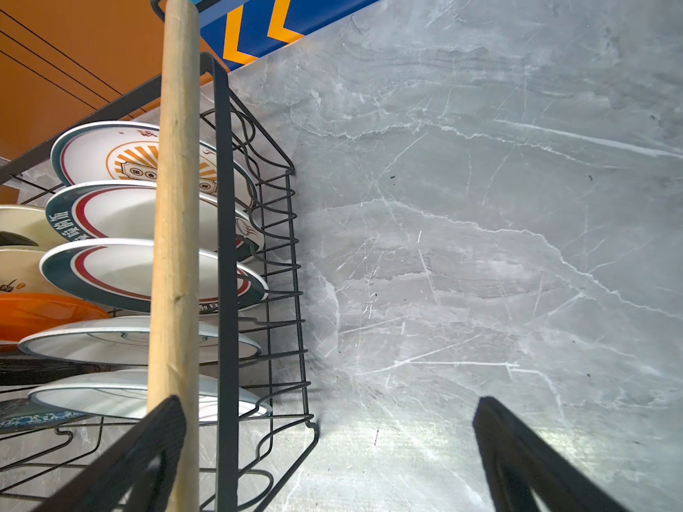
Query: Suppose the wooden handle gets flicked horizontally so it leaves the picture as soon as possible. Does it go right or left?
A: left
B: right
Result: A: left
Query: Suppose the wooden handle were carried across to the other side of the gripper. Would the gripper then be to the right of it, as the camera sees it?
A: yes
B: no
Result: B: no
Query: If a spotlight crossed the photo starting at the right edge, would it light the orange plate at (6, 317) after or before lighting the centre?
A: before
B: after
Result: B: after
